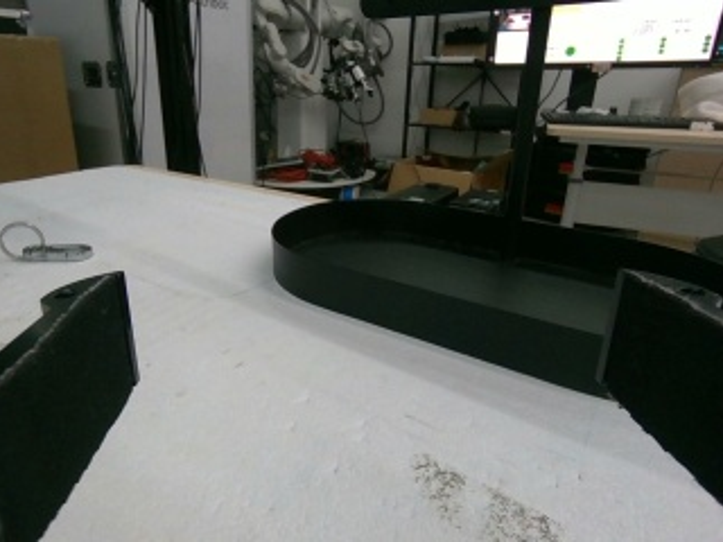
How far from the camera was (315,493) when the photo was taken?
16.7cm

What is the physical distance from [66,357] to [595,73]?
72.09 inches

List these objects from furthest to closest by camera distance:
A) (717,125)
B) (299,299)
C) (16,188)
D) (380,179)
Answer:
(380,179), (717,125), (16,188), (299,299)

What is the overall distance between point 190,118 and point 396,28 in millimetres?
2508

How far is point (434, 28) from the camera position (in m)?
3.402

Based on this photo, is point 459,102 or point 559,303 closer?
point 559,303

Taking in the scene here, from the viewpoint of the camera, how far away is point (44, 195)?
1.719ft

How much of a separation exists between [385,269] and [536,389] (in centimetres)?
15.3

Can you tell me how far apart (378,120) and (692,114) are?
244.9cm

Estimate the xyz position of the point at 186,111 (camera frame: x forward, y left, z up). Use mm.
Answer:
(1416, 523, 476)

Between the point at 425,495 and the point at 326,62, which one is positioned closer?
the point at 425,495

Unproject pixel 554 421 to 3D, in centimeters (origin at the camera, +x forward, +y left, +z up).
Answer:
(21.0, -7.9, -6.2)

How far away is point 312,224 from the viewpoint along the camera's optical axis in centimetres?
40.0

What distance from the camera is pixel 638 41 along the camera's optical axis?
1494mm

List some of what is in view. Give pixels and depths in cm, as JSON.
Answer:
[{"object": "tray", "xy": [466, 281], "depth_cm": 34.3}, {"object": "clip", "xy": [44, 245], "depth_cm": 36.0}]

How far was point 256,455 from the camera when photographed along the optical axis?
18.1cm

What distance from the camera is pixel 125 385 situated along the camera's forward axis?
8.7 cm

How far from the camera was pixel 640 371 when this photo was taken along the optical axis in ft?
0.299
